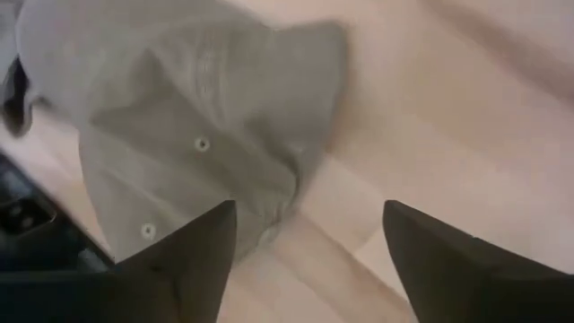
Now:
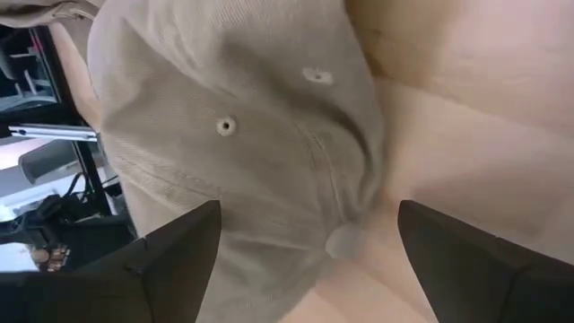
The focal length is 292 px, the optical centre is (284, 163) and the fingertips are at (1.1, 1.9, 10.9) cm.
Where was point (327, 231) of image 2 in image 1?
[264, 228]
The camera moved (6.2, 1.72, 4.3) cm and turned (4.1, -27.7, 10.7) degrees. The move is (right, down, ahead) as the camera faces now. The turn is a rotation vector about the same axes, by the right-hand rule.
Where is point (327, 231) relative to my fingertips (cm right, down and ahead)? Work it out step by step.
Match in image 1: (264, 228)
Lens distortion: small
With the camera's turn undone = (264, 228) rotated by (-4.1, 27.7, -10.7) degrees = (430, 247)
Shift in x = 430 - 327 = 103 px
Pixels from centre = 430 - 284 = 146 px
Depth = (focal length * move right - pixels from centre * move ahead) / shift = (292 * 6.2 - 146 * 4.3) / 103 = (1810.4 - 627.8) / 103 = 1182.6 / 103 = 11.5 cm
Right of the camera = (x - centre x) * depth / focal length = (327 - 284) * 11.5 / 292 = 1.7 cm
Down from the camera = (y - centre y) * depth / focal length = (231 - 163) * 11.5 / 292 = 2.7 cm
From the fingertips = (right, down, depth) - fingertips = (1.7, 2.7, 11.5) - (1.1, 1.9, 10.9) = (0.6, 0.8, 0.6) cm
Would the fingertips close on that exact spot? yes
